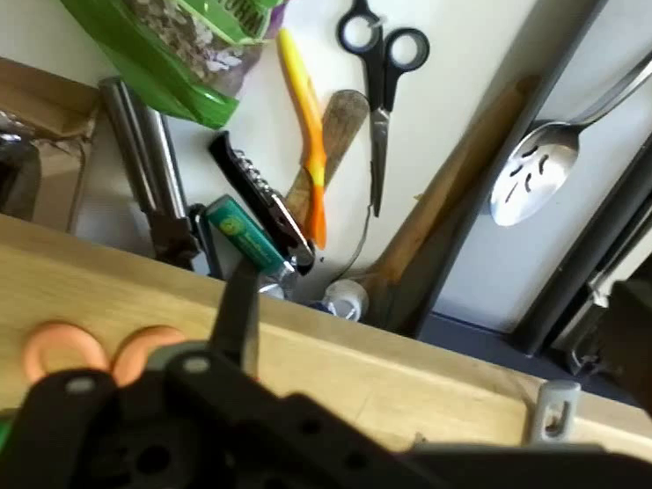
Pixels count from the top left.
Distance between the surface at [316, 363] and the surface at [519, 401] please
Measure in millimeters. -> Looks like 105mm.
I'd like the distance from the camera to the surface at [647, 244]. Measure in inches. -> Roughly 18.9in from the viewpoint.
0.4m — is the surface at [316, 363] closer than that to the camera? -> yes
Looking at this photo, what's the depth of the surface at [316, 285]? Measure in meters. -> Estimated at 0.525m.
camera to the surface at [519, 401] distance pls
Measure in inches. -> Estimated at 13.1in.
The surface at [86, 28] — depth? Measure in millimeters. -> 394mm, roughly.
